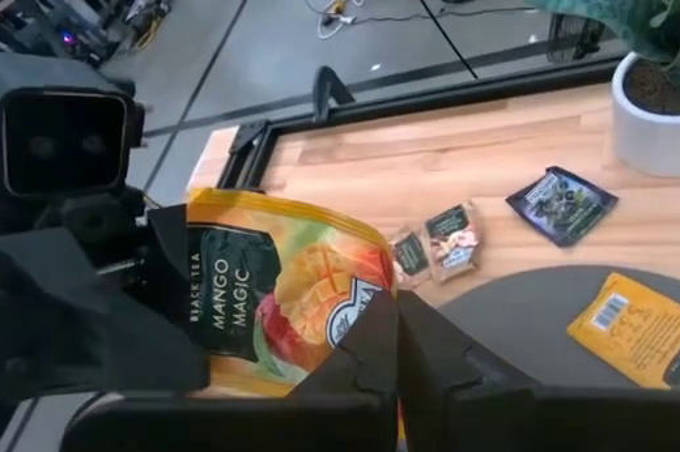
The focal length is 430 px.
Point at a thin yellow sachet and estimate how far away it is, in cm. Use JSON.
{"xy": [646, 333], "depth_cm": 30.9}
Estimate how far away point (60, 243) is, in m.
0.145
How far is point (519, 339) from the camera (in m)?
0.359
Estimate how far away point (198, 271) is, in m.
0.127
